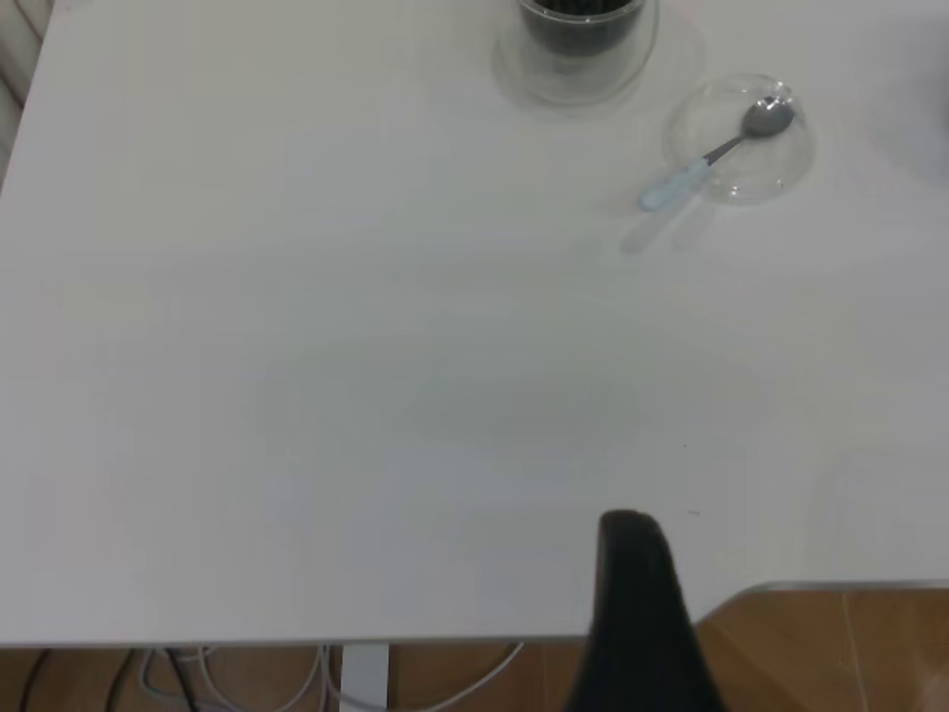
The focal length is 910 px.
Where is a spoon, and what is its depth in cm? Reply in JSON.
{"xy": [768, 117], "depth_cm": 56.9}
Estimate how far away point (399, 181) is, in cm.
57.4
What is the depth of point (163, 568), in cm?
48.2
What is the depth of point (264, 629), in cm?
46.6
